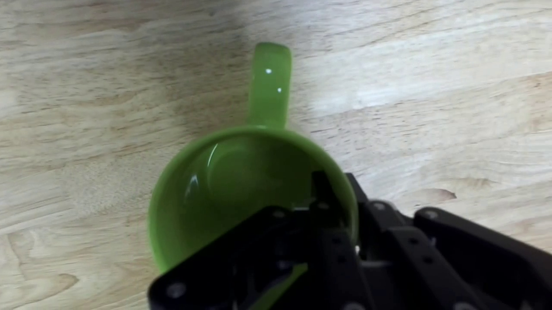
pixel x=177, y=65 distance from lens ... 26.1 centimetres
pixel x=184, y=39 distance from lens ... 25.6 centimetres
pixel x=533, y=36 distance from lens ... 26.5 centimetres
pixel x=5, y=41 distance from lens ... 25.2 centimetres
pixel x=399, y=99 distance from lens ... 27.5 centimetres
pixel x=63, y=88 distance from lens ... 26.3 centimetres
